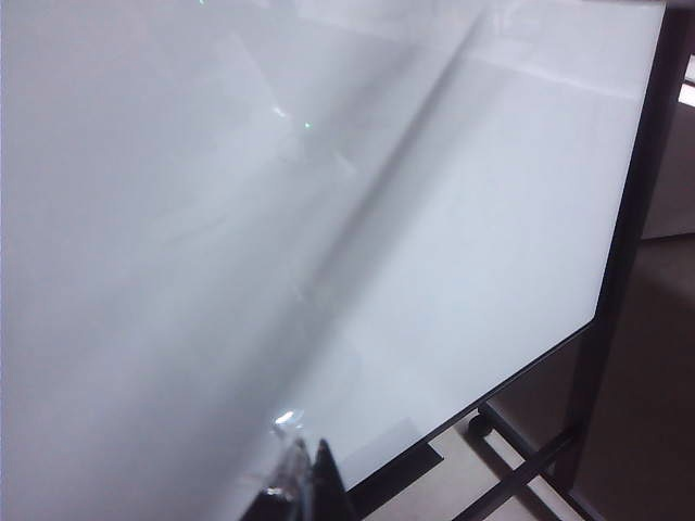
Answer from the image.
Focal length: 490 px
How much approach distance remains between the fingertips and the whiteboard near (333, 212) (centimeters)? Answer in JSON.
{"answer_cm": 27.6}
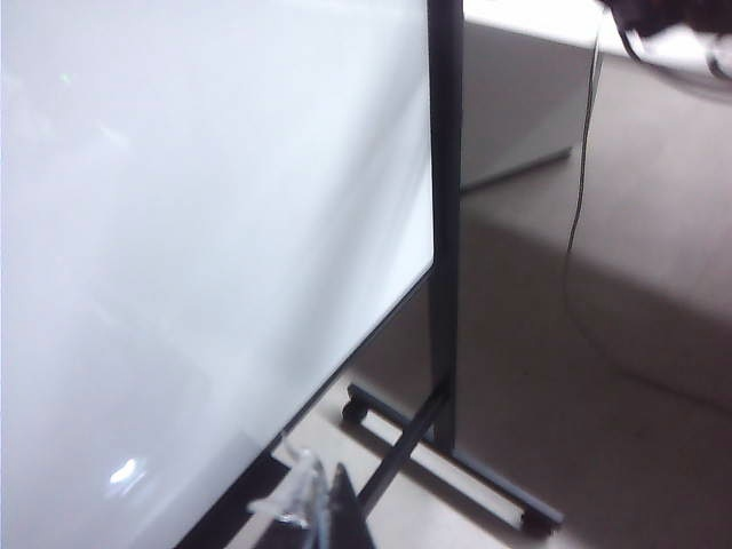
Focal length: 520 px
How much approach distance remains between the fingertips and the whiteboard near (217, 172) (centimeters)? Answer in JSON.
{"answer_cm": 26.6}
